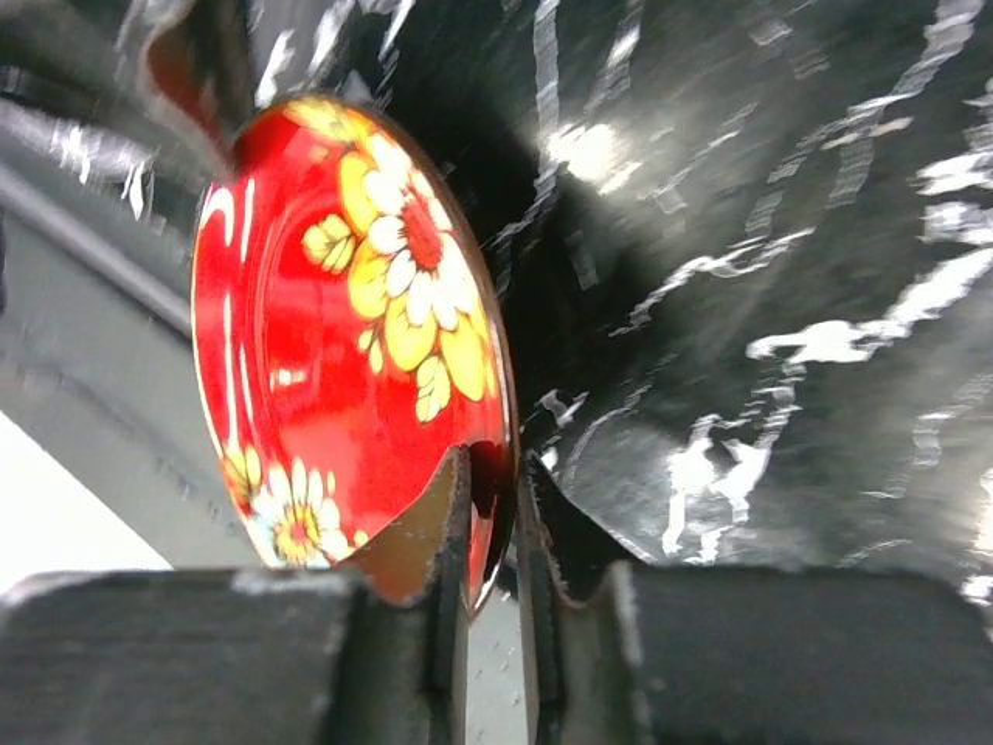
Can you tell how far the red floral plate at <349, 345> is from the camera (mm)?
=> 183 mm
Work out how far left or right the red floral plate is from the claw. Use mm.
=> left 44 mm
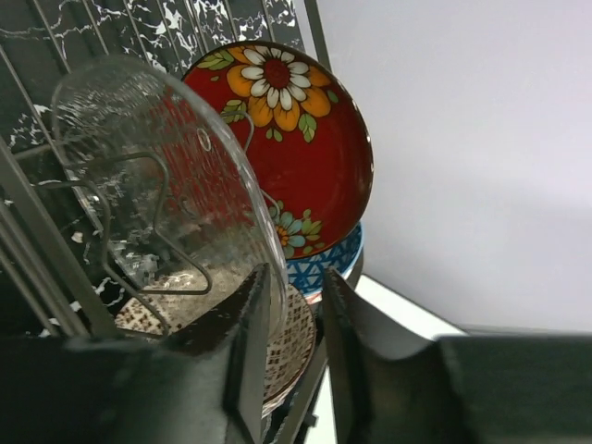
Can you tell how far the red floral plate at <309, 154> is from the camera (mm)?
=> 254 mm
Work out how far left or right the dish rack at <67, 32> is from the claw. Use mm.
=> left 141 mm
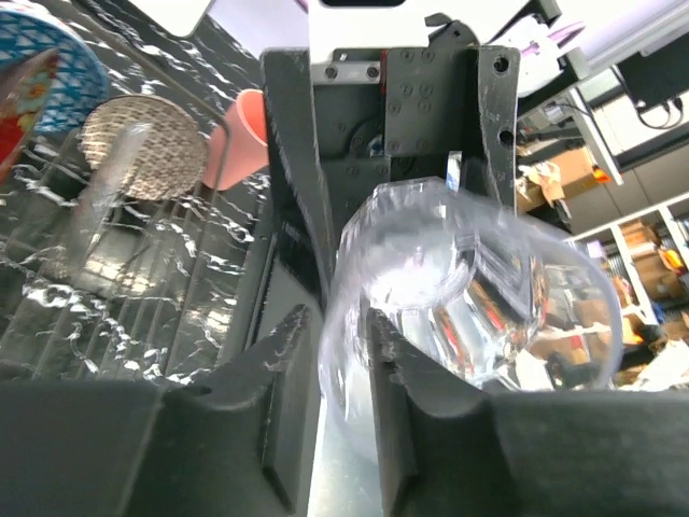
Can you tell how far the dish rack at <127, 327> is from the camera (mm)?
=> 425 mm
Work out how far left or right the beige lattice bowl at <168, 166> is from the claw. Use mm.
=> left 193 mm
